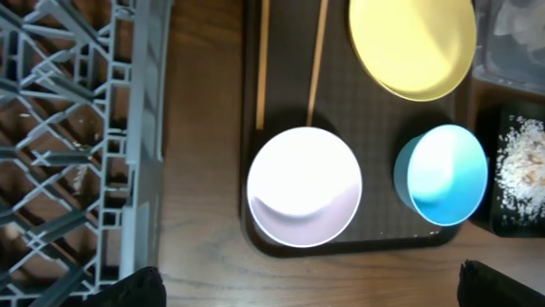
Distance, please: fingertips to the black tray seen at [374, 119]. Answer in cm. 31.3
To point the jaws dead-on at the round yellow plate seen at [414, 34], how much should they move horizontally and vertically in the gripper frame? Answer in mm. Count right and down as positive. [138, -57]
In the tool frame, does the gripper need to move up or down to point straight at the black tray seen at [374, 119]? down
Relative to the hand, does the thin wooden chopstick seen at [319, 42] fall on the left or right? right
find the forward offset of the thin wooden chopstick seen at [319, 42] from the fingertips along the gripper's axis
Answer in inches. 12.2
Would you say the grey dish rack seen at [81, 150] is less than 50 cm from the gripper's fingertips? Yes
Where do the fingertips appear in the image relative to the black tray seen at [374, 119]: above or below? Below
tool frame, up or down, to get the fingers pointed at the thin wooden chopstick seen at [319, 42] up
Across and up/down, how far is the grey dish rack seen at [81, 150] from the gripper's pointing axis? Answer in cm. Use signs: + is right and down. [-20.4, 3.3]
